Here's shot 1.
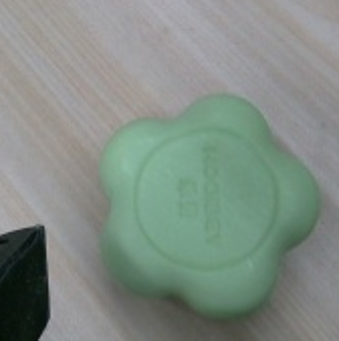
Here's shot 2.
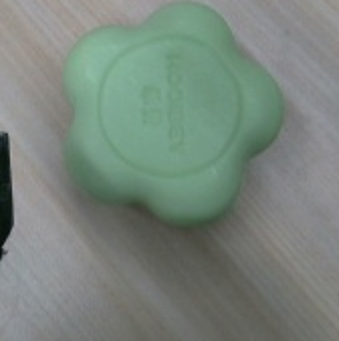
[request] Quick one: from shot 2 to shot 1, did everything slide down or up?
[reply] Down.
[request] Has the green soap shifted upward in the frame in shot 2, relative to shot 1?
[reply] Yes.
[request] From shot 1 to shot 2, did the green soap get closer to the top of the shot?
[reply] Yes.
